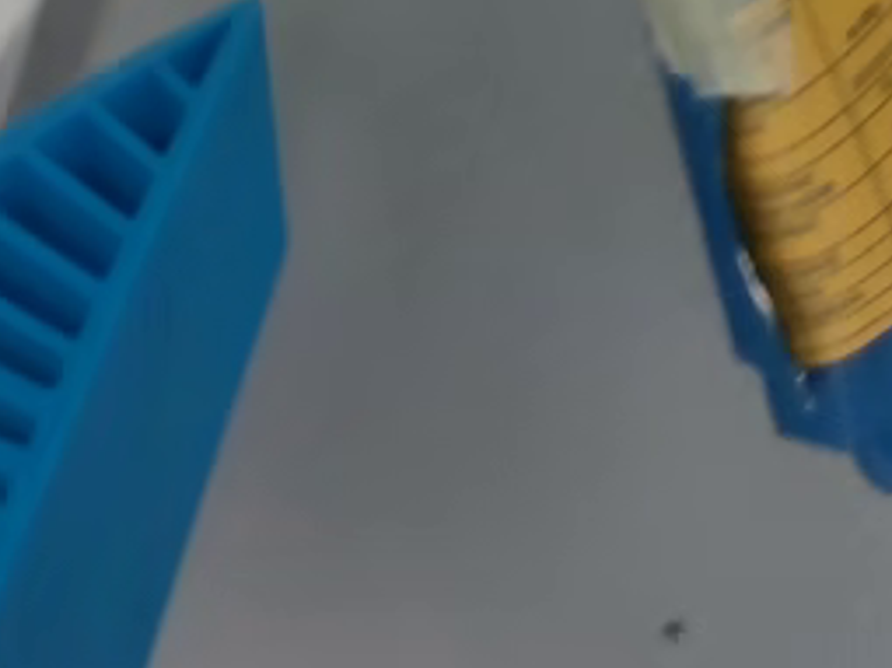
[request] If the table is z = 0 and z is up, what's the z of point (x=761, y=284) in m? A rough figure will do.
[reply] 0.04 meters
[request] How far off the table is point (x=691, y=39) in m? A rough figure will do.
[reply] 0.03 meters
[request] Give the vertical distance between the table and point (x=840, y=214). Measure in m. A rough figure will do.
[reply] 0.03 meters
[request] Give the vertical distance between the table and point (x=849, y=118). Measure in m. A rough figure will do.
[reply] 0.03 meters
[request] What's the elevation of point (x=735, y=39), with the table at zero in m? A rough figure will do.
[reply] 0.04 meters
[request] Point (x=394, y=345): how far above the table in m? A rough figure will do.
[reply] 0.00 meters
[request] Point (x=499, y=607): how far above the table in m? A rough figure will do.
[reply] 0.00 meters
